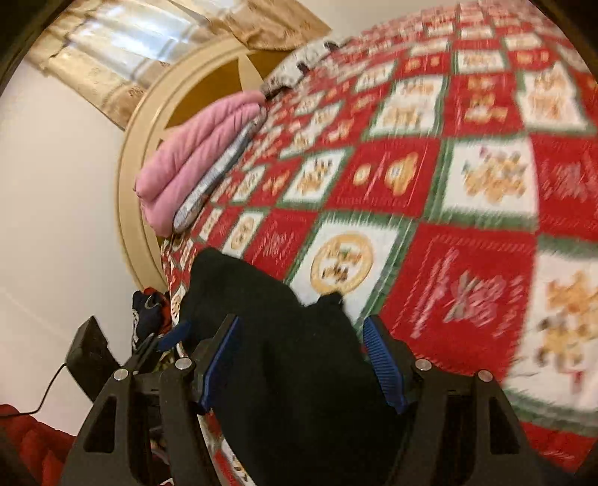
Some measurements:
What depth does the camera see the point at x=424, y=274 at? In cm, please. Approximately 11.9 cm
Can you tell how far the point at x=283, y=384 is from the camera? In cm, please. Approximately 13.1 cm
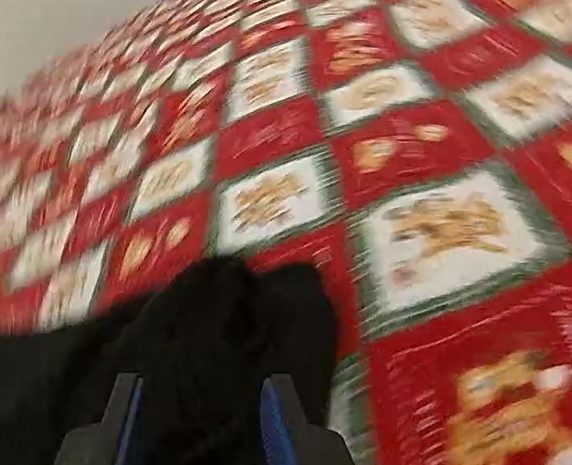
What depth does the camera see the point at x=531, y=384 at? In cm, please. Approximately 14.1 cm
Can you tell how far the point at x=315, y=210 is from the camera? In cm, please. Approximately 29.5 cm
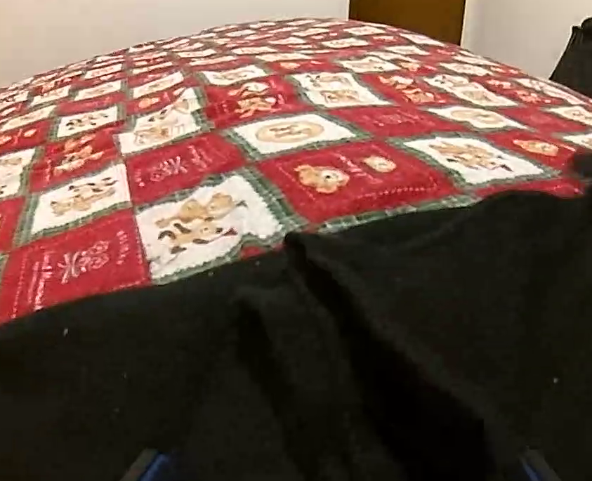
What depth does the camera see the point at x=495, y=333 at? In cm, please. Approximately 12.1 cm
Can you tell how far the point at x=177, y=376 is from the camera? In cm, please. Approximately 12.3 cm
